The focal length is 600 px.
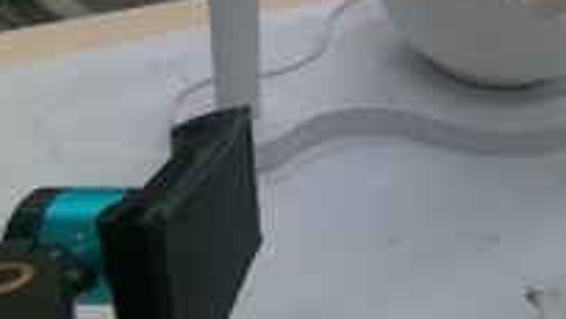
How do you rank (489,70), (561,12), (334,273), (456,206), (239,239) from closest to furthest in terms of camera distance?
1. (239,239)
2. (334,273)
3. (456,206)
4. (489,70)
5. (561,12)

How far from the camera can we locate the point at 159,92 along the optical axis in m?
0.314

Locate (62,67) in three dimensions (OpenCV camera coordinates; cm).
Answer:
(-10.8, -4.7, 32.9)

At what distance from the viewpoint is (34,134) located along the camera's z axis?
0.940ft

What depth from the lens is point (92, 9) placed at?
5.677ft

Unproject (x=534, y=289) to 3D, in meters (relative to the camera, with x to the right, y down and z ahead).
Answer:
(0.094, 0.050, 0.216)

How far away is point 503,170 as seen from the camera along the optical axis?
0.270 meters

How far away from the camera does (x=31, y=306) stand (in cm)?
6.8

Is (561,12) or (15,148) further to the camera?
(561,12)

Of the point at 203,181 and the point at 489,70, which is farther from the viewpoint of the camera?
the point at 489,70

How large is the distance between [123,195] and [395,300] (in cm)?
14.8

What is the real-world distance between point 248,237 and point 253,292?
0.117m

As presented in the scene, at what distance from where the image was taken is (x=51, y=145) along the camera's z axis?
0.281 m

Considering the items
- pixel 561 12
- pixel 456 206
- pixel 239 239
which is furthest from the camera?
pixel 561 12

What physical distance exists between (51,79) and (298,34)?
0.126 m

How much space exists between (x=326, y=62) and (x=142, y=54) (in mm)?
100

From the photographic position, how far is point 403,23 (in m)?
0.288

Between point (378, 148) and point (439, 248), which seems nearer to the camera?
point (439, 248)

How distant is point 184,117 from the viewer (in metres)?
0.278

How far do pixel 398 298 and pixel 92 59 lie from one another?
21.0 cm

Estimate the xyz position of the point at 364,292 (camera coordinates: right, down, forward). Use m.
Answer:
(0.030, 0.048, 0.217)

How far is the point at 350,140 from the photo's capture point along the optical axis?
286 millimetres

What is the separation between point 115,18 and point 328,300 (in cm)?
24.3
